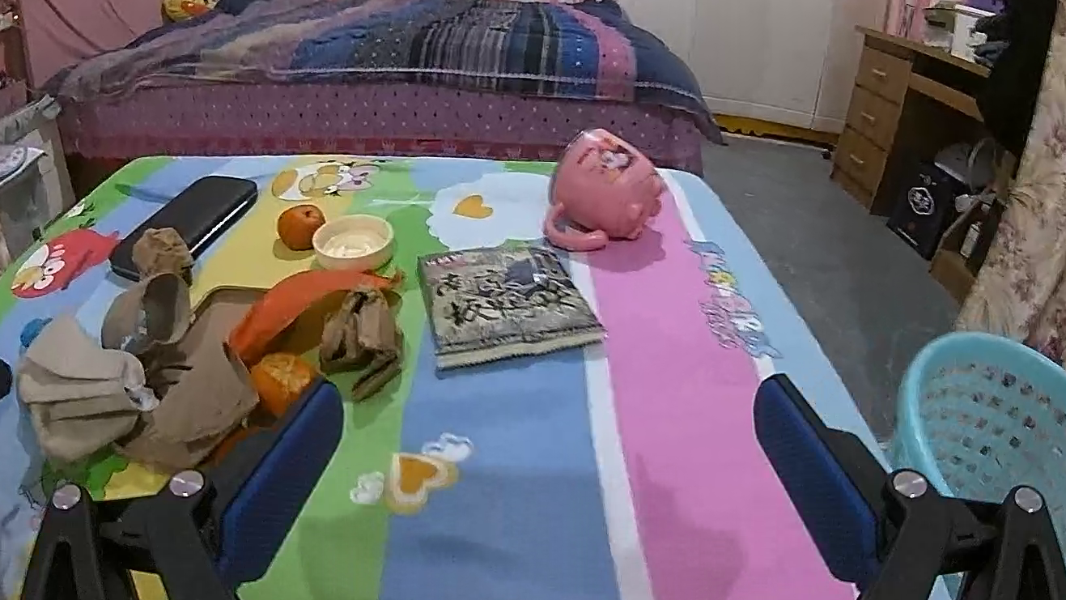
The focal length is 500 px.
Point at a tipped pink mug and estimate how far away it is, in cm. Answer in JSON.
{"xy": [609, 190], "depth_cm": 37.6}
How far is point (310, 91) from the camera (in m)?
1.09
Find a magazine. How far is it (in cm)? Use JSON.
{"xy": [507, 304], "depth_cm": 29.9}
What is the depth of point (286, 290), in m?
0.25
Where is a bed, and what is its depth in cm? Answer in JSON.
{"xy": [382, 65], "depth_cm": 108.1}
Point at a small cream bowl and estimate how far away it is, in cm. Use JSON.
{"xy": [354, 242], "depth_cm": 35.8}
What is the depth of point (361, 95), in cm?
109.6
